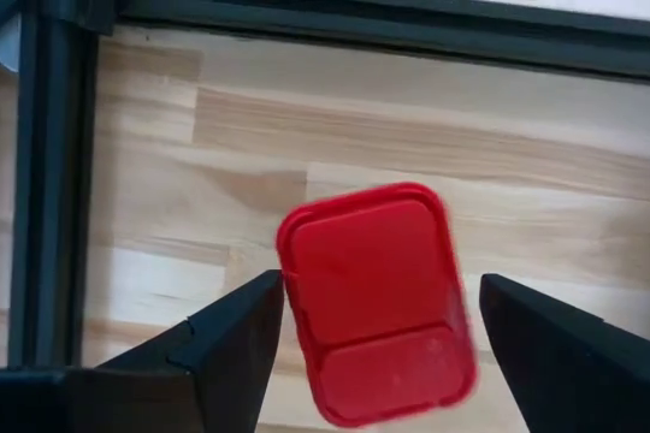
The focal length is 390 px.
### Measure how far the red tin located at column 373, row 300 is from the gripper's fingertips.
0.6 cm.

